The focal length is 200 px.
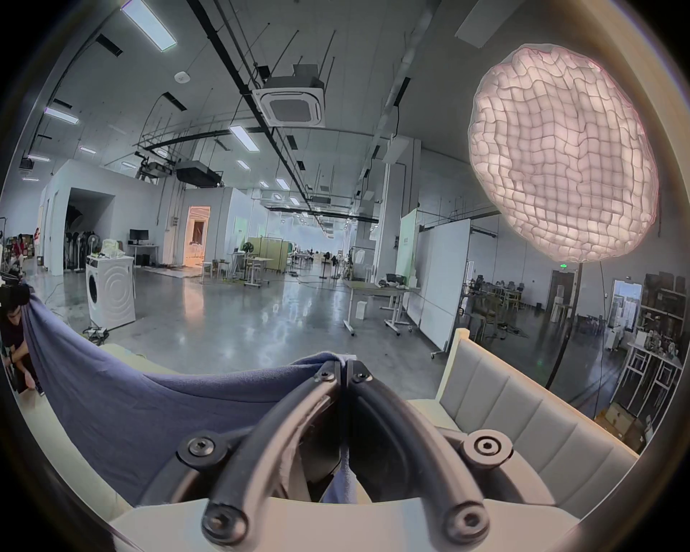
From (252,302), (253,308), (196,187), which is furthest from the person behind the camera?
(196,187)

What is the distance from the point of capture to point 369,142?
5513 millimetres

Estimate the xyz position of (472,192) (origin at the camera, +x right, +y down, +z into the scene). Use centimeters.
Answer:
(492.9, -325.0, 650.8)

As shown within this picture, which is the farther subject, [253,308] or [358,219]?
[358,219]

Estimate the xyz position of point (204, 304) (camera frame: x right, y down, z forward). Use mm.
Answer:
(-2577, 513, 3148)

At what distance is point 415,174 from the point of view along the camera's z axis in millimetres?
5466

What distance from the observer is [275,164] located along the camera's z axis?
20.954ft

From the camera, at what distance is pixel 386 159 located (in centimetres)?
416.9

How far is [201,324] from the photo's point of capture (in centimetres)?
235.4

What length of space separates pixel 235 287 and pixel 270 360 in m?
3.43

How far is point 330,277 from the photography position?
7.00 m

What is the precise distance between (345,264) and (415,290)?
3.62 m

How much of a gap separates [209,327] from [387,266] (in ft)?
15.26

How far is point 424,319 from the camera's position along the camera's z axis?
3.15m

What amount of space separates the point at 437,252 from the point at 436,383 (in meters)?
1.97

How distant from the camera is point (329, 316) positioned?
367.6cm

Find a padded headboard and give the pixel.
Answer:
(522,407)

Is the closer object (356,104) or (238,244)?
(356,104)

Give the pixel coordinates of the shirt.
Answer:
(148,403)
